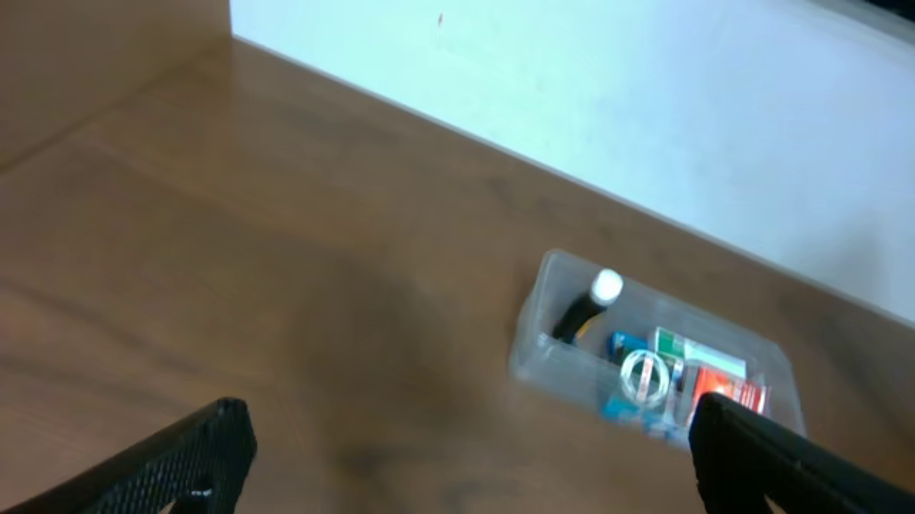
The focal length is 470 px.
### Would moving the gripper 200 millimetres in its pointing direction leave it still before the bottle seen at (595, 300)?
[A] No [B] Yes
B

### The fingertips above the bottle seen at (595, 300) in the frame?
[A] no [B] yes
A

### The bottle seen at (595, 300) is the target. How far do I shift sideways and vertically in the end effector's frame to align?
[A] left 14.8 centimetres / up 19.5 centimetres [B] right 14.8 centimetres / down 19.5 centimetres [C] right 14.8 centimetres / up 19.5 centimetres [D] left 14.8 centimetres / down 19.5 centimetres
B

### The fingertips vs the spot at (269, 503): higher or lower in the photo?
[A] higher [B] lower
A

